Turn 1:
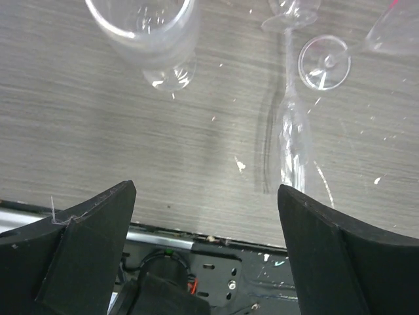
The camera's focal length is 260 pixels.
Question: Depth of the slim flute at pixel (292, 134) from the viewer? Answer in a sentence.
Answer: The distance between the lens and the slim flute at pixel (292, 134) is 13.0 in.

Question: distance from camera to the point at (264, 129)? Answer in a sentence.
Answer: In camera coordinates, the point at (264, 129) has a depth of 12.9 in.

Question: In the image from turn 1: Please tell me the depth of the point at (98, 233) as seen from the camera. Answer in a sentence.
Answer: The z-distance from the camera to the point at (98, 233) is 3.9 in.

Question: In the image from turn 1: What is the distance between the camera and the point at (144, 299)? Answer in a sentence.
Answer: The point at (144, 299) is at a depth of 8.2 in.

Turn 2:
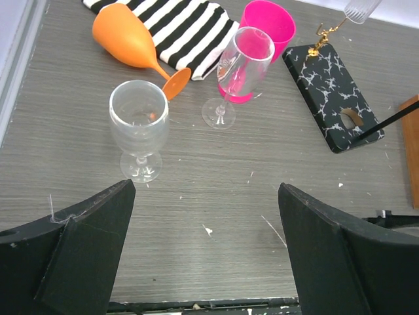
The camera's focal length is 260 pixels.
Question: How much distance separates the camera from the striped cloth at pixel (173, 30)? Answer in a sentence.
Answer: The camera sees the striped cloth at pixel (173, 30) at a depth of 21.0 in.

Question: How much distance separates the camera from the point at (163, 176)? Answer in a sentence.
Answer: From where the picture was taken, the point at (163, 176) is about 16.6 in away.

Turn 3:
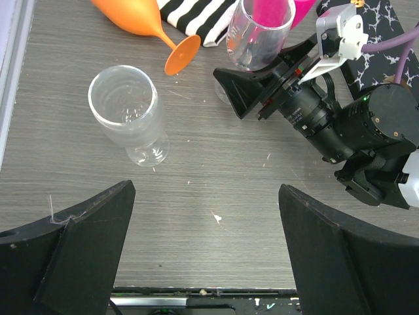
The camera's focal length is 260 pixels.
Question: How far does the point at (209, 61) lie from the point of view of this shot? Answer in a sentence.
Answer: The point at (209, 61) lies at roughly 17.3 in from the camera.

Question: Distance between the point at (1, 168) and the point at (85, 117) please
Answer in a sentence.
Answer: Going straight from the point at (1, 168) to the point at (85, 117) covers 5.5 in.

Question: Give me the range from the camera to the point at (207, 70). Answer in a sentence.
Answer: The camera depth at the point at (207, 70) is 17.1 in.

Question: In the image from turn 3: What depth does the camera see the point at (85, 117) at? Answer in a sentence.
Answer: From the lens, the point at (85, 117) is about 15.6 in away.

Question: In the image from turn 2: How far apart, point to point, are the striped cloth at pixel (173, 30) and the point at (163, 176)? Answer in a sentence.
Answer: The estimated distance from the point at (163, 176) to the striped cloth at pixel (173, 30) is 12.5 in.

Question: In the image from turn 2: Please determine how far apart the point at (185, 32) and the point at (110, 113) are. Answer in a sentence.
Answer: The Euclidean distance from the point at (185, 32) to the point at (110, 113) measures 14.2 in.

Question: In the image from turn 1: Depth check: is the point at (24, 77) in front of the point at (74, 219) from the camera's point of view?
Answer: No.

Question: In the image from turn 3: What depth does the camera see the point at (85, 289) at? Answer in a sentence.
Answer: In camera coordinates, the point at (85, 289) has a depth of 3.6 in.

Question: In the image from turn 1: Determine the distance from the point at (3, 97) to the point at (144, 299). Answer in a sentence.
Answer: The direct distance between the point at (3, 97) and the point at (144, 299) works out to 11.2 in.

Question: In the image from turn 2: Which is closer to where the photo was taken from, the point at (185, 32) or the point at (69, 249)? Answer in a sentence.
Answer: Comparing the point at (185, 32) and the point at (69, 249), the smaller distance from the camera belongs to the point at (69, 249).

